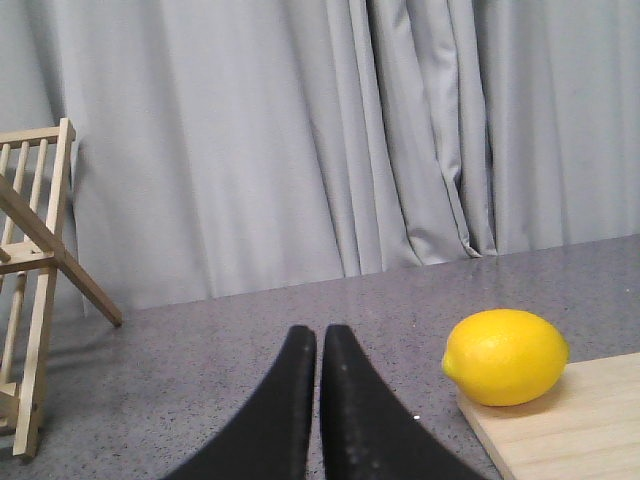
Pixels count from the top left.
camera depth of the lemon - 33 centimetres
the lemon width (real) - 9 centimetres
